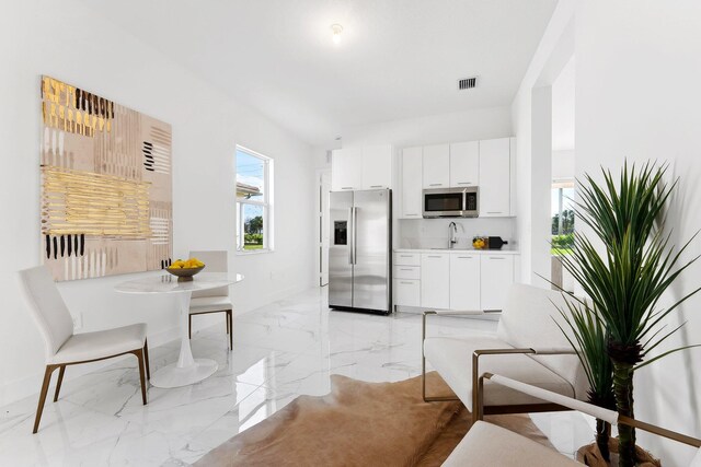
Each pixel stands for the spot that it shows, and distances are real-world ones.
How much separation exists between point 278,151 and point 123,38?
2.75 metres

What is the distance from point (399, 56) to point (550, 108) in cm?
172

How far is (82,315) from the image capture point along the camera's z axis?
2.66m

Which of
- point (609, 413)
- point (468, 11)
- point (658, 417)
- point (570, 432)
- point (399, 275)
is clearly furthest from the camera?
point (399, 275)

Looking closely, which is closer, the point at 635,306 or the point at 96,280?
the point at 635,306

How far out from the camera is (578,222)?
2.21m

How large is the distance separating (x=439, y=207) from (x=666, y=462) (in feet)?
12.3

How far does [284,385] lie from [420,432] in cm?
108

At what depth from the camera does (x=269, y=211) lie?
5527 mm

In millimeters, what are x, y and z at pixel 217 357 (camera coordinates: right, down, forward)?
(-1225, 1140, 3020)

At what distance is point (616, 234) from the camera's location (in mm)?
1312

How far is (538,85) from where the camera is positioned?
134 inches

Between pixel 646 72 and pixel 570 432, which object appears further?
pixel 570 432

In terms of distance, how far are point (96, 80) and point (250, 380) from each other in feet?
9.21

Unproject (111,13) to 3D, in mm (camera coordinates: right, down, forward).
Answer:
(-2030, -1867, 2781)

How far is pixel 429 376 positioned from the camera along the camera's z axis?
2604mm

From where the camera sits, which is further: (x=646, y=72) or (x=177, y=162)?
(x=177, y=162)

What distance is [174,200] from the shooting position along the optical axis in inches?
139

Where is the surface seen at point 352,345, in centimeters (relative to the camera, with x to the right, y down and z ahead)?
(2, 116, 339)

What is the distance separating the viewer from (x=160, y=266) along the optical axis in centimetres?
332

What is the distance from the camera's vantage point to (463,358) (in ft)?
5.92

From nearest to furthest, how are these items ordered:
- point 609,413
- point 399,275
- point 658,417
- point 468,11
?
point 609,413, point 658,417, point 468,11, point 399,275

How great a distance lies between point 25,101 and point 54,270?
122cm
